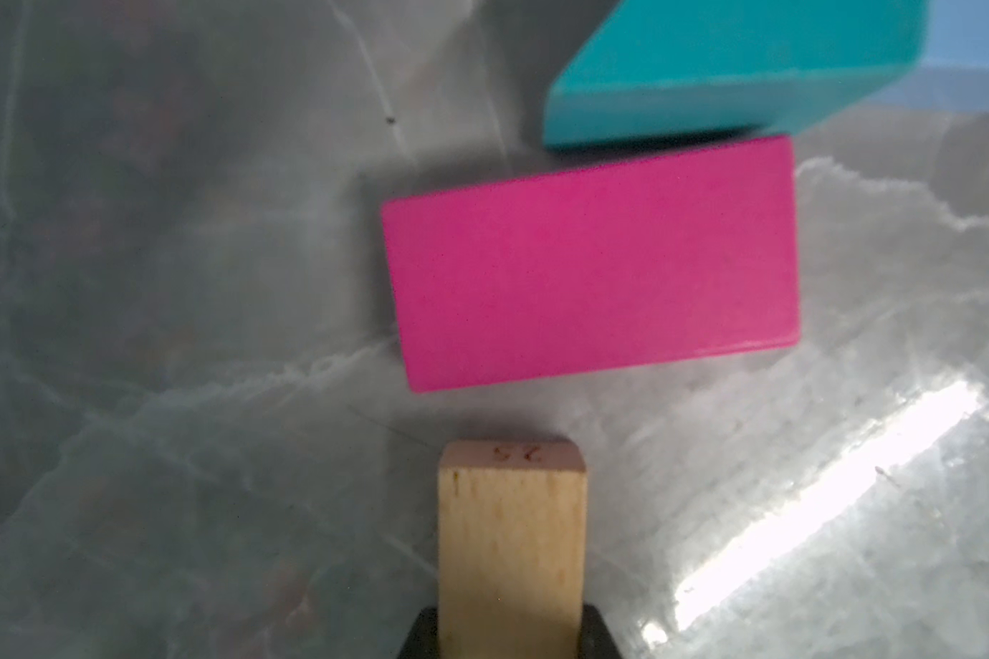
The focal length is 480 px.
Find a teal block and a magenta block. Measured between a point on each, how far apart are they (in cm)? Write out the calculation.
Teal block: pixel (769, 22), depth ≈ 5.3 cm
Magenta block: pixel (626, 263), depth ≈ 7.2 cm
Difference in the image plane ≈ 2.5 cm
Depth difference = 7.2 − 5.3 = 1.9 cm
Total distance = √(difference in the image plane² + depth difference²) = √(2.5² + 1.9²) = 3.1 cm
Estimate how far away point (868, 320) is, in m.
0.084
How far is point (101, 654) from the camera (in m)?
0.108
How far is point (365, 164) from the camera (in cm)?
8.8
